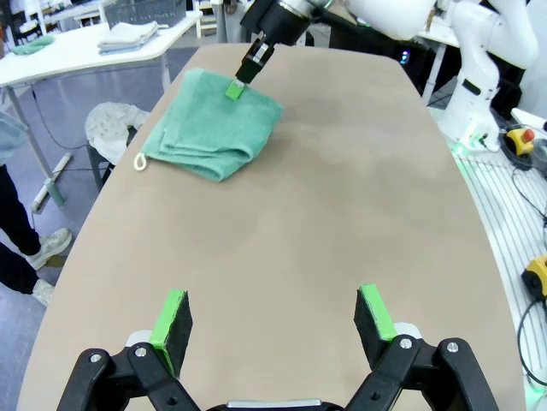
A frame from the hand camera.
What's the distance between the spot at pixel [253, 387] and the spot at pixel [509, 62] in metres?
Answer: 0.843 metres.
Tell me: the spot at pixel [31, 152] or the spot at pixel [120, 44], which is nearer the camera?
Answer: The spot at pixel [120, 44].
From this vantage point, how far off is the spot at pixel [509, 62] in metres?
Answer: 0.530 metres.
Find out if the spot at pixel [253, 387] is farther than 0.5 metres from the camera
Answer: No.
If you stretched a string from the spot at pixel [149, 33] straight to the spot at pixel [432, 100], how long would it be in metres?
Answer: 2.295 metres.
